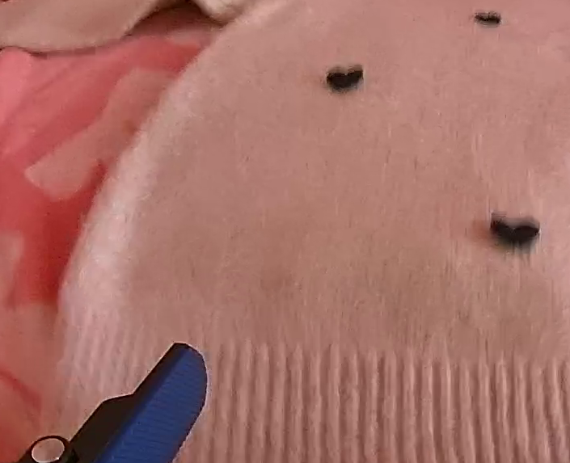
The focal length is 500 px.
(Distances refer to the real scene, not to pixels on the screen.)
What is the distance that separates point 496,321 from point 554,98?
0.152m

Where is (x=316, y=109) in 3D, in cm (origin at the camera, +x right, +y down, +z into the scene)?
(1.5, -6.1, 24.3)

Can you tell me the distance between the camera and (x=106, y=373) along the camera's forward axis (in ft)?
0.502

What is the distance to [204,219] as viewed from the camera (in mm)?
199

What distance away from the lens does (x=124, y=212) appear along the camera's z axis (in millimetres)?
204

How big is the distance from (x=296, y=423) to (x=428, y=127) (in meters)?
0.151

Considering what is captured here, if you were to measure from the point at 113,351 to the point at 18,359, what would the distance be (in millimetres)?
50

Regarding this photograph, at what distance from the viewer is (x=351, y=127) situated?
230mm

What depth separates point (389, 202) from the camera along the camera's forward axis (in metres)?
0.194

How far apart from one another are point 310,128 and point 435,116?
0.062 metres

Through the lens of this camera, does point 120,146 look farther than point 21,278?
Yes

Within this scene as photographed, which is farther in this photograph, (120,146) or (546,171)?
(120,146)

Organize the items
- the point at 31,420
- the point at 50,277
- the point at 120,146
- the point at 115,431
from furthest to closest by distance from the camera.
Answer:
the point at 120,146, the point at 50,277, the point at 31,420, the point at 115,431

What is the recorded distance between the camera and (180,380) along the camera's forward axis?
103 millimetres

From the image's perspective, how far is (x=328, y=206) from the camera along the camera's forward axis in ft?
0.644

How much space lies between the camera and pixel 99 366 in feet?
0.506

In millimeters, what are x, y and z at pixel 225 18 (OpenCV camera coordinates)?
(-48, -149, 332)

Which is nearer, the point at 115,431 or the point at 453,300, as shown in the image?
the point at 115,431

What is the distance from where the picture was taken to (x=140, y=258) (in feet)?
0.616

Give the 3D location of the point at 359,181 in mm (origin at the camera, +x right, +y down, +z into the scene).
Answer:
(31, -21, 204)

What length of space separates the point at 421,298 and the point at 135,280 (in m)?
0.104

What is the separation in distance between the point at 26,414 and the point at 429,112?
222mm

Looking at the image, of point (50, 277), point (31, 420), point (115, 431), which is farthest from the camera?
point (50, 277)
